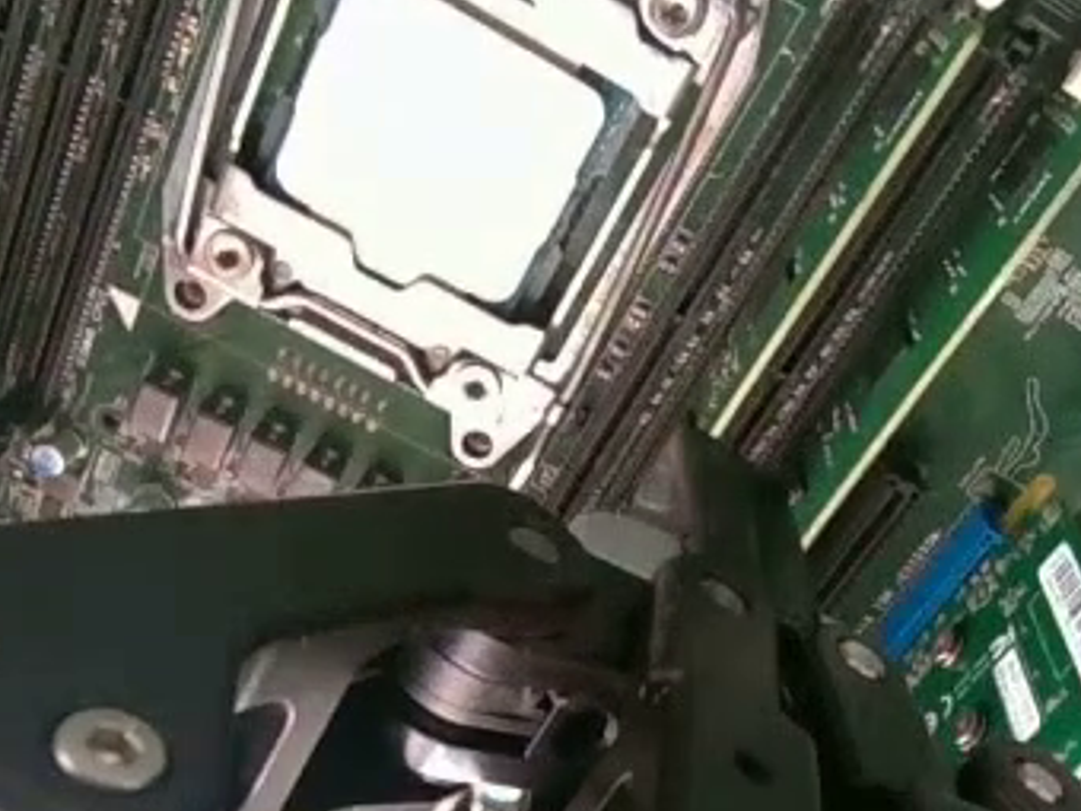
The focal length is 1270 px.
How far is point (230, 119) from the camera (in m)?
0.201
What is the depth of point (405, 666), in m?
0.111
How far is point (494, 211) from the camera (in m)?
0.202
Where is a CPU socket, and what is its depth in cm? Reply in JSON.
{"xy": [475, 84], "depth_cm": 19.2}
